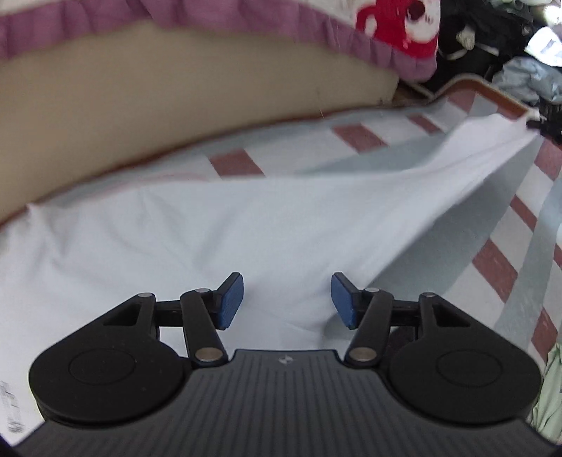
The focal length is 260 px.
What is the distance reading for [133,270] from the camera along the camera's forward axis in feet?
0.588

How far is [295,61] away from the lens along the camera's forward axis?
0.273m

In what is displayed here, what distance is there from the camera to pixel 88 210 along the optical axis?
8.25 inches

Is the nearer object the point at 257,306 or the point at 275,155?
the point at 257,306

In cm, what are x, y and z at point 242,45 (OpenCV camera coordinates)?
(-4.5, -18.0, 22.6)

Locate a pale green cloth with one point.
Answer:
(550, 390)

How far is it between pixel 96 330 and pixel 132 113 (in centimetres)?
22.6

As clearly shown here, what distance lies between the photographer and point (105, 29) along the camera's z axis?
0.135 meters

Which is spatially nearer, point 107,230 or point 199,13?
point 199,13

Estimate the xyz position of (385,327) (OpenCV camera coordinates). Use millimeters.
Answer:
(30, 33, 71)

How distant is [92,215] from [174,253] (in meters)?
0.111

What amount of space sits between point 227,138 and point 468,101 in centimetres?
56.5

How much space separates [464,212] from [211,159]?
31.0cm

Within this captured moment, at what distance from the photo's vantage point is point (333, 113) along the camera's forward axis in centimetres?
37.3

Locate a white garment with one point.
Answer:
(224,225)

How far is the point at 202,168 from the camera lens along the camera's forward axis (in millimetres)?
265

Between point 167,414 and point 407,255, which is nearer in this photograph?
point 167,414

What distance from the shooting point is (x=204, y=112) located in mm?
260

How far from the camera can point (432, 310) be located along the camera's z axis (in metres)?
0.077
